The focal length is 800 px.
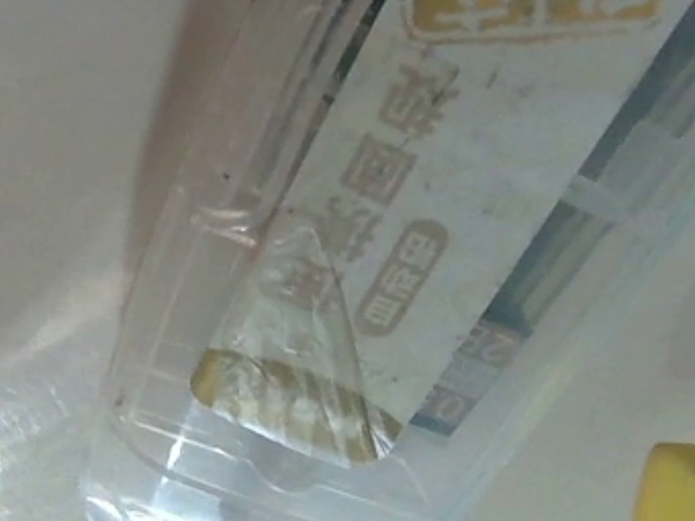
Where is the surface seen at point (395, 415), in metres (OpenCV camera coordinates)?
(0.005, 0.017, 0.092)

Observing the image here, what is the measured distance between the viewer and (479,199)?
78 millimetres

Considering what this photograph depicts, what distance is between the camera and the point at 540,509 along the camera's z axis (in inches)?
4.58

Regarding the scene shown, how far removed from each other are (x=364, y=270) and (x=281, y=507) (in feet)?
0.112

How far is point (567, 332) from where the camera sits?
8.5 centimetres

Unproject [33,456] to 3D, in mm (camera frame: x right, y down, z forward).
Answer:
(-42, 26, 106)

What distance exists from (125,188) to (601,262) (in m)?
0.051

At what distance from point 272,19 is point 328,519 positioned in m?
0.060

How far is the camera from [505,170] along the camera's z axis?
0.251 ft

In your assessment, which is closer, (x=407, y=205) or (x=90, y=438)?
(x=407, y=205)

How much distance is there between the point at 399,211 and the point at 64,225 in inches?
1.54

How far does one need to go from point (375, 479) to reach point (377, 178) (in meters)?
0.038

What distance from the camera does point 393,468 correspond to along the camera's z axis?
0.096 metres

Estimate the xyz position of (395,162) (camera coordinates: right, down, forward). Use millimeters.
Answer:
(4, -9, 77)

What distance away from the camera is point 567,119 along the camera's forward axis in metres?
0.074

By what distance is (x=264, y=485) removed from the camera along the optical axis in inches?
3.81

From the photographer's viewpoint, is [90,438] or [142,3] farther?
[90,438]

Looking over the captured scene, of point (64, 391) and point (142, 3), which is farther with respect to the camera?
point (64, 391)

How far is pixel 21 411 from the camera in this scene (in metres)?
0.102

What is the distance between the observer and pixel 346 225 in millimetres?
80

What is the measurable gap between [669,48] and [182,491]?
7.2 cm
